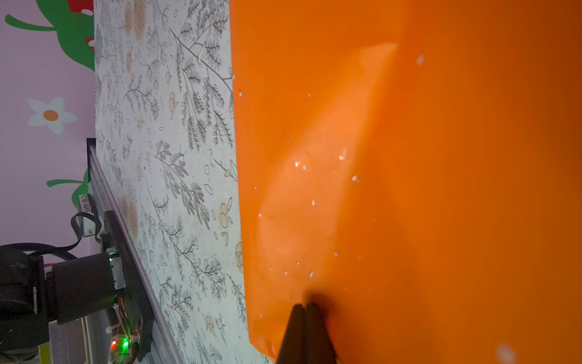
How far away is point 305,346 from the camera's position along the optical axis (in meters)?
0.07

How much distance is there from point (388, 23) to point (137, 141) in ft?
0.90

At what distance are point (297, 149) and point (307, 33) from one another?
1.39 inches

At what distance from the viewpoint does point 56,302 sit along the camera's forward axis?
269mm

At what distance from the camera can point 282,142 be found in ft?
0.32

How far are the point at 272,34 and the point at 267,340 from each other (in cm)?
12.6

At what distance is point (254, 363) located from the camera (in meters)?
0.13

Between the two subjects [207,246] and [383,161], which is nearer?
[383,161]

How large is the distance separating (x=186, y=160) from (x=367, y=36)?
15.0cm

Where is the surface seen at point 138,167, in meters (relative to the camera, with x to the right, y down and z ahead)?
(-0.160, -0.014, 0.273)

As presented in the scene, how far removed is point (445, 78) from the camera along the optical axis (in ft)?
0.17

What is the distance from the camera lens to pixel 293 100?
88mm

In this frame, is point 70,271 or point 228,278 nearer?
point 228,278

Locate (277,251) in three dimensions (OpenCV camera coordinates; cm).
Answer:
(-0.5, 2.8, 10.7)

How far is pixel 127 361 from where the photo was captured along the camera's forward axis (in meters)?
0.27

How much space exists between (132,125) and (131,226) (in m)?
0.11

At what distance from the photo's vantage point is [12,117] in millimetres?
441

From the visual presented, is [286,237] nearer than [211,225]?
Yes

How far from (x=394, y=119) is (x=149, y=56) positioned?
9.28 inches

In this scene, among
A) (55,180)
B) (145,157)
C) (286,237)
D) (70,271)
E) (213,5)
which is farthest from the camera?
(55,180)

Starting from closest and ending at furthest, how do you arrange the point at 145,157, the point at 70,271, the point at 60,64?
the point at 145,157, the point at 70,271, the point at 60,64

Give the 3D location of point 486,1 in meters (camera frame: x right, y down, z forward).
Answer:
(0.040, -0.034, 0.047)

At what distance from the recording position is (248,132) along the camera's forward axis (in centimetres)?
11.9
